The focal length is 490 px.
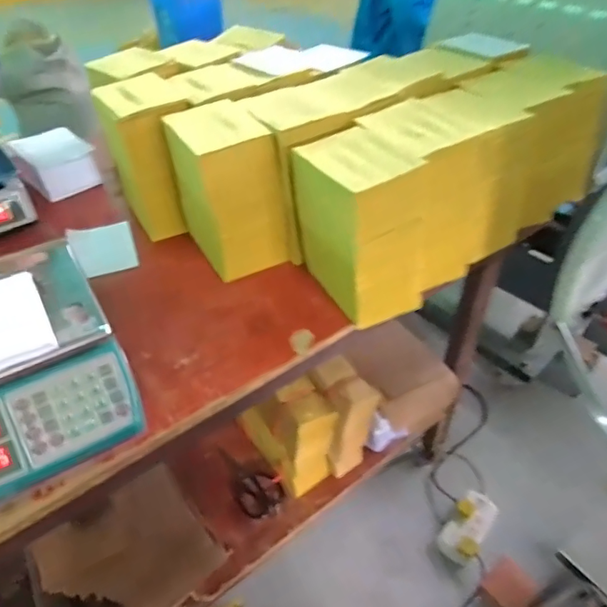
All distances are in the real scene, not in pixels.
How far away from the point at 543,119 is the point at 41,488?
0.828m

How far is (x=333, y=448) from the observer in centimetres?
106.8

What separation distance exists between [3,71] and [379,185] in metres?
2.209

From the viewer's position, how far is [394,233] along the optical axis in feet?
2.113

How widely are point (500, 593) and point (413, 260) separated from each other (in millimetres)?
857

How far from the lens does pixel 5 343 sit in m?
0.548

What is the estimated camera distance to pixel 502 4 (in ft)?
3.140

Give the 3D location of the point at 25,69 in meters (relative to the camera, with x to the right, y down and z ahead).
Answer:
(-1.214, -1.021, 2.133)

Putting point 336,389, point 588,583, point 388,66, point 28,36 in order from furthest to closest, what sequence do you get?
point 28,36 > point 336,389 > point 388,66 > point 588,583

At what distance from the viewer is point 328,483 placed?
108.3cm

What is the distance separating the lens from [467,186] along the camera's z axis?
684 mm

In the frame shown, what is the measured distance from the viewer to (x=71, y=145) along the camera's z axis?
1008 millimetres

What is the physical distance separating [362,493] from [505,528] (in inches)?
20.10

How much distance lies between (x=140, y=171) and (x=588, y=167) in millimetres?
811

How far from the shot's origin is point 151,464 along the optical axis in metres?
0.981

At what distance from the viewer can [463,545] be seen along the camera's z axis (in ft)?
4.276

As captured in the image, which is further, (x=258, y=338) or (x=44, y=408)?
(x=258, y=338)

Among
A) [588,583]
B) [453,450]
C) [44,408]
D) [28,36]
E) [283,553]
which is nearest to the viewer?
[44,408]

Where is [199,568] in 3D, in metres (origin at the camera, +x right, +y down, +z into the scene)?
(-0.199, 0.508, 0.936)

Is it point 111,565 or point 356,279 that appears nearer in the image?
point 356,279

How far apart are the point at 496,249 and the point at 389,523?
0.864 m

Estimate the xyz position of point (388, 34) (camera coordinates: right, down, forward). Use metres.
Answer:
(0.305, -0.962, 1.749)
